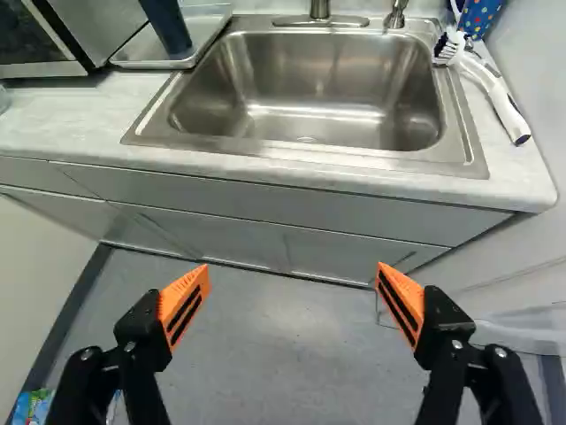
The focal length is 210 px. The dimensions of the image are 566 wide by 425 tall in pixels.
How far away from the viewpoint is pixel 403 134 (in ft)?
1.711

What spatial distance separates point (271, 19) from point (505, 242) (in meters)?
0.779

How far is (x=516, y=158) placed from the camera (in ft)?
1.044

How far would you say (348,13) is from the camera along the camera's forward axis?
22.94 inches

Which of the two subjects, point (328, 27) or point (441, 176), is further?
point (328, 27)

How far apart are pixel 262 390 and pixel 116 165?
0.998 m

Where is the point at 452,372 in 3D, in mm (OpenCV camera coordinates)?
(71, 67, 91)

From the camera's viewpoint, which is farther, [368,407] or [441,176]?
[368,407]

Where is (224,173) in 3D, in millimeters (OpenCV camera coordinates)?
(-115, -82, 366)

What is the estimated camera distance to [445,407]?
79 millimetres

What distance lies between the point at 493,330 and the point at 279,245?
531 mm

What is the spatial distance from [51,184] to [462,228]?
3.250 ft

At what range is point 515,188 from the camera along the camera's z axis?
0.297 metres

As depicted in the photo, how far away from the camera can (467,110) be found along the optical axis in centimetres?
37.2

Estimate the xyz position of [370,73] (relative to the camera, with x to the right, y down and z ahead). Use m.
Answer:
(0.225, -0.419, 0.598)

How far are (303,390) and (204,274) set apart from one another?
100.2 cm

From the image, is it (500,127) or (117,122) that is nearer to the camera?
(500,127)

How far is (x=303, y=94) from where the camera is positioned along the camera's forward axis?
2.238 ft

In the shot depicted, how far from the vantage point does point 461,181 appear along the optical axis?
12.22 inches

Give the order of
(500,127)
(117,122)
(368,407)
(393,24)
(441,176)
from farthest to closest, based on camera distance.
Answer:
(368,407)
(393,24)
(117,122)
(500,127)
(441,176)

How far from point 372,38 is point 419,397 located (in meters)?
1.297

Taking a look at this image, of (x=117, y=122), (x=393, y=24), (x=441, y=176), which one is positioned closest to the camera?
(x=441, y=176)

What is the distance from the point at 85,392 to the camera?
0.085 m
